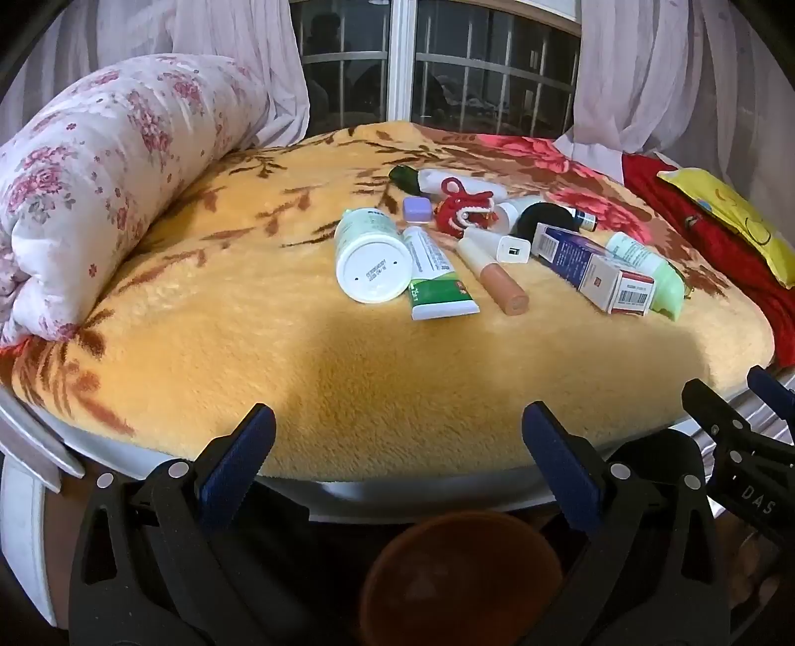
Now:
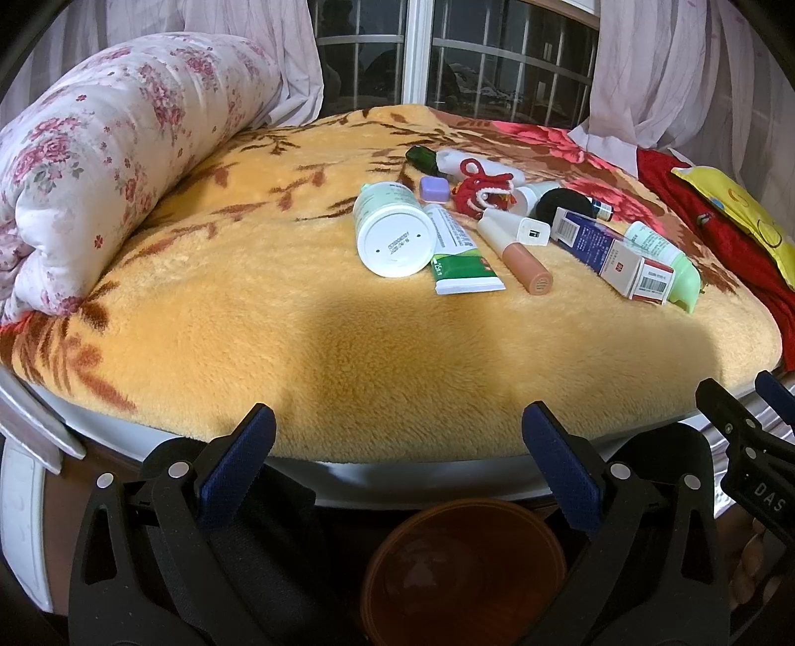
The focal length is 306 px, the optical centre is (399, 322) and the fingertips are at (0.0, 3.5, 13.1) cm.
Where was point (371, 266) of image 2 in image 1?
[351, 293]
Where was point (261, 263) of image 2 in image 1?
[248, 291]
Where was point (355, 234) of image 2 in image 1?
[335, 263]
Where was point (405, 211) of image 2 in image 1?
[381, 240]
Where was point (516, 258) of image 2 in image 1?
[493, 279]
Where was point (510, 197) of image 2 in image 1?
[491, 214]
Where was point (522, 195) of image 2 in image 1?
[504, 211]
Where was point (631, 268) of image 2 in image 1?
[609, 282]
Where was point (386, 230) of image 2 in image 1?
[364, 258]
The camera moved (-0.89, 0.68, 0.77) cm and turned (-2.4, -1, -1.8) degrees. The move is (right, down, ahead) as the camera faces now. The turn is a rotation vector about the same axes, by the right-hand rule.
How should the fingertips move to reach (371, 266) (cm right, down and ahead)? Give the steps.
Same point in image 1: (351, 293)
Lens distortion: small
With the camera's turn undone = (351, 293) rotated by (2.4, 1, 1.8) degrees = (357, 279)
Shift in x = 357 - 371 = -14 px
Pixels from centre = 357 - 399 = -42 px
Depth = (focal length · move right - pixels from centre · move ahead) / shift = (306 · (-0.89) - (-42) · 0.77) / (-14) = (-272.34 - (-32.34)) / (-14) = -240 / (-14) = 17.1 cm
Right of the camera = (x - centre x) · depth / focal length = (371 - 399) · 17.1 / 306 = -1.6 cm
Down from the camera = (y - centre y) · depth / focal length = (266 - 322) · 17.1 / 306 = -3.1 cm
From the fingertips = (right, down, depth) - fingertips = (-1.6, -3.1, 17.1) - (0.0, 3.5, 13.1) = (-1.6, -6.6, 4.0) cm
Would closing now pinch that exact spot? no
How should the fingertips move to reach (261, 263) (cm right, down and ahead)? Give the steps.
Same point in image 1: (248, 291)
Lens distortion: too large to triangulate
Depth ≈ 17.9 cm
Right of the camera ≈ -8.9 cm
Down from the camera ≈ -3.8 cm
From the fingertips = (right, down, depth) - fingertips = (-8.9, -3.8, 17.9) - (0.0, 3.5, 13.1) = (-8.9, -7.3, 4.8) cm
Would closing now pinch that exact spot? no
